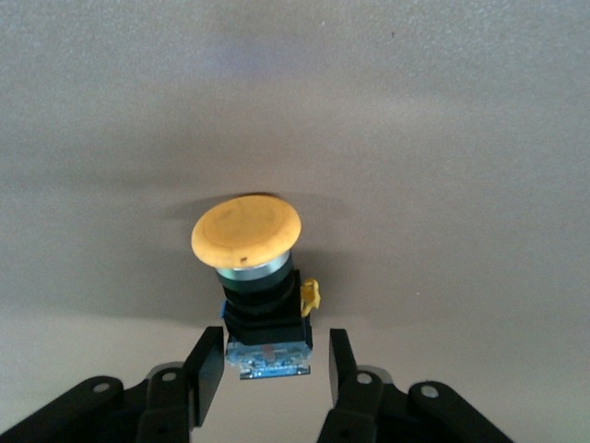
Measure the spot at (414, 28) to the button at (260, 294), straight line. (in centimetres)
10.0 centimetres
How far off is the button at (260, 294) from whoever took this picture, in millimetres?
129 millimetres
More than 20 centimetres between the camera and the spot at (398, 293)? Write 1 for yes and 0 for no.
0
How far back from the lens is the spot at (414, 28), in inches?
4.3 inches
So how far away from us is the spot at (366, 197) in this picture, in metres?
0.139 metres
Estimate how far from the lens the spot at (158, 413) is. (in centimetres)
9.1 centimetres
